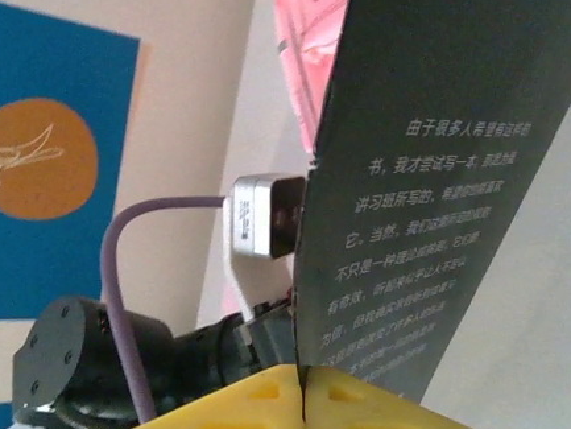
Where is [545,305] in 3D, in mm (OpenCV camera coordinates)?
(161, 56, 316)

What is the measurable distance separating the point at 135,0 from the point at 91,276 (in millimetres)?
395

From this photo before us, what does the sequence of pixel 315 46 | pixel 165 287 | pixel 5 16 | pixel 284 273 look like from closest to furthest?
pixel 284 273 → pixel 315 46 → pixel 5 16 → pixel 165 287

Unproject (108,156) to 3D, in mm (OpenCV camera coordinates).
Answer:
(-250, -83, 738)

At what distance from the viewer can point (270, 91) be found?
2.141ft

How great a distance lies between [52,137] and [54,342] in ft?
1.653

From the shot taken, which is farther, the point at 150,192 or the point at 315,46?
the point at 150,192

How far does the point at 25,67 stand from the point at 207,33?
9.98 inches

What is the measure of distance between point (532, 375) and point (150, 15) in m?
0.650

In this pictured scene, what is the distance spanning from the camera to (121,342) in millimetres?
244

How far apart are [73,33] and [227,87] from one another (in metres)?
0.228

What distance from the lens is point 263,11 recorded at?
691 millimetres

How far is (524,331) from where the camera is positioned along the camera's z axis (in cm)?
32.9

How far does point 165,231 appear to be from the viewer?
80.5cm

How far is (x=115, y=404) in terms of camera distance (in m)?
0.262

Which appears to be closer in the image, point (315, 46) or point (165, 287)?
point (315, 46)

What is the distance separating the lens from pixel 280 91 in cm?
63.2

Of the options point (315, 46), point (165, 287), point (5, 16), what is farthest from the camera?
point (165, 287)

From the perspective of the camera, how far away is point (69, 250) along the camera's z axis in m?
0.740

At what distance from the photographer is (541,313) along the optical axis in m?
0.318

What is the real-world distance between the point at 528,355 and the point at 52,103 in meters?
0.633

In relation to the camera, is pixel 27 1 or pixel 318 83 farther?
pixel 27 1

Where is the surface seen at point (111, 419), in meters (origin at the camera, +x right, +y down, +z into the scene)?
(-0.089, 0.104, 0.267)
